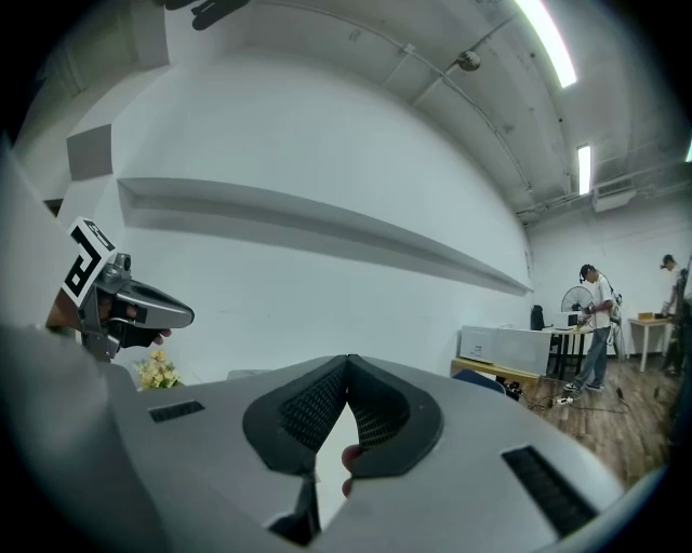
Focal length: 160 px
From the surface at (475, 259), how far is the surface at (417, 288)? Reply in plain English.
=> A straight line from the surface at (475, 259) to the surface at (417, 288) would be 22.6 inches long.
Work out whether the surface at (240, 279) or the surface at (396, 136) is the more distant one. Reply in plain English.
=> Seen from the camera, of the surface at (240, 279) and the surface at (396, 136) the further one is the surface at (396, 136).
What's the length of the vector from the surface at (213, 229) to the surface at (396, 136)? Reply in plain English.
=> From the surface at (213, 229) to the surface at (396, 136) it is 45.9 inches.
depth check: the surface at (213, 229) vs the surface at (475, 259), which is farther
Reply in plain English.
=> Looking at the surface at (213, 229) and the surface at (475, 259), the one further back is the surface at (475, 259).
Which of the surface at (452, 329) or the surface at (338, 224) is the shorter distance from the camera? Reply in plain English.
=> Depth-wise, of the surface at (452, 329) and the surface at (338, 224), the nearer is the surface at (338, 224).
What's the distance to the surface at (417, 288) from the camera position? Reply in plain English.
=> The camera sees the surface at (417, 288) at a depth of 36.9 inches.
